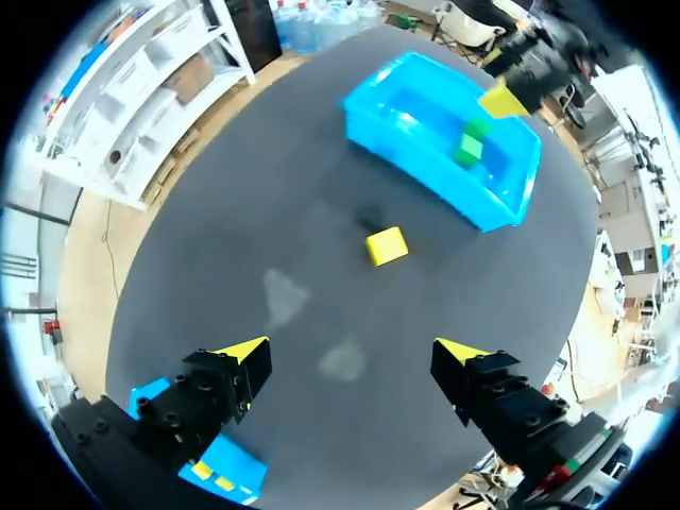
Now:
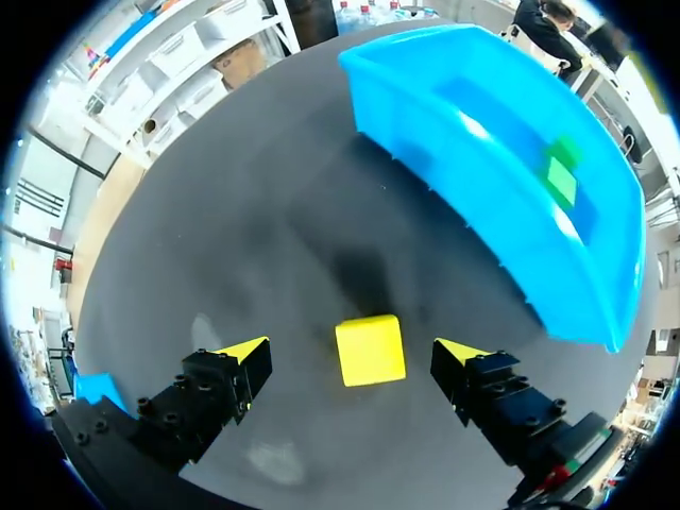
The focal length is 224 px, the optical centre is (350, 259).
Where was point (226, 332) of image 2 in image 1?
[297, 271]
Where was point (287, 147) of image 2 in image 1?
[306, 154]
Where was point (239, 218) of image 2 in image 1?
[288, 201]
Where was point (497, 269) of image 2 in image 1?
[441, 201]
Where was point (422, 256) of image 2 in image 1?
[399, 201]
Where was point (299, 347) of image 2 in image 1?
[347, 263]
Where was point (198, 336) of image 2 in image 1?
[274, 283]
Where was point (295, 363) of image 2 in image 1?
[347, 274]
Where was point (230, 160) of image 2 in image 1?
[265, 167]
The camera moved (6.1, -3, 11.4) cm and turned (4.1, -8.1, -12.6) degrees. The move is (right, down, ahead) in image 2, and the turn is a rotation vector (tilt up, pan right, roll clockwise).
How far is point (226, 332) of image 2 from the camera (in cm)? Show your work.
Match in image 1: (297, 271)
Lens distortion: too large to triangulate
Depth ≈ 13.7 cm
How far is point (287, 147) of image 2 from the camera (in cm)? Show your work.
Match in image 1: (306, 154)
Lens distortion: too large to triangulate
Depth ≈ 16.0 cm
